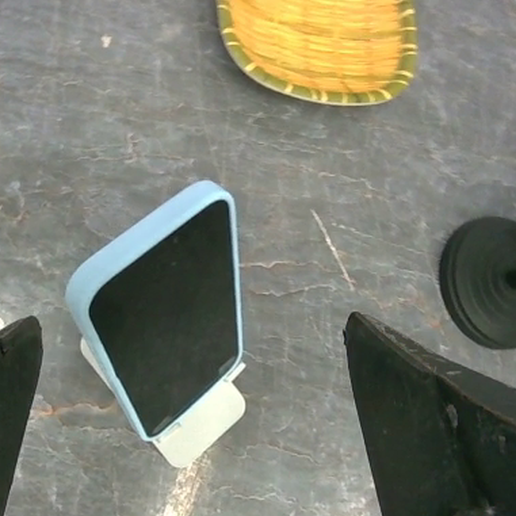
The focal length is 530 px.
In image terms, to be aligned with the gripper, the yellow tray at (316, 11) must travel to the left.
Considering only the image's vertical axis, the way the phone lies from the white stand at (213, 415) is up.
To reach the yellow tray at (316, 11), the phone would have to move horizontally in the image, toward the right.
The horizontal direction the white stand at (213, 415) must move in the image to reach the yellow tray at (316, 11) is right.
The answer for where the yellow tray at (316, 11) is vertically in the image relative to the white stand at (213, 415) is up.
toward the white stand at (213, 415), the camera-relative depth direction for the phone: farther
toward the yellow tray at (316, 11), the camera-relative depth direction for the phone: farther
